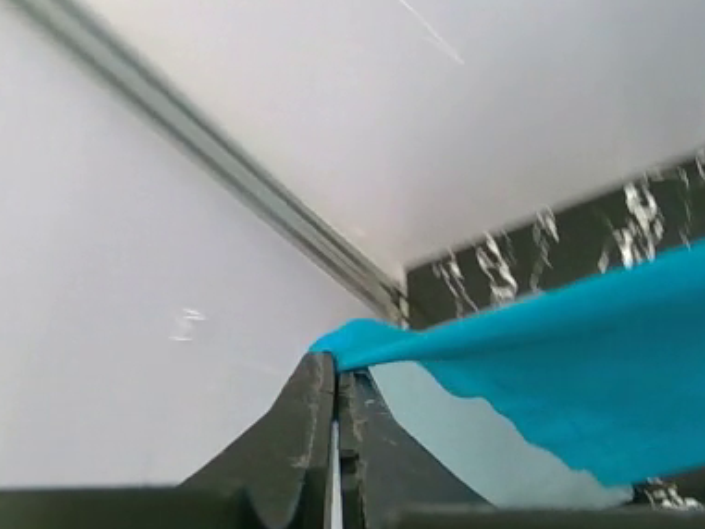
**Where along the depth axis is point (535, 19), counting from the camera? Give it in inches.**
23.1 inches.

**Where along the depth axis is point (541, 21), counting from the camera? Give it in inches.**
23.2 inches.

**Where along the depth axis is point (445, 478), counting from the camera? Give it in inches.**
3.3 inches.

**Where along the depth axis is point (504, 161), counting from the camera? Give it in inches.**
28.2 inches.

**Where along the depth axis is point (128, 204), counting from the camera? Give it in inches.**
22.3 inches.

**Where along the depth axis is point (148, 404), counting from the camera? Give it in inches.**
20.3 inches.

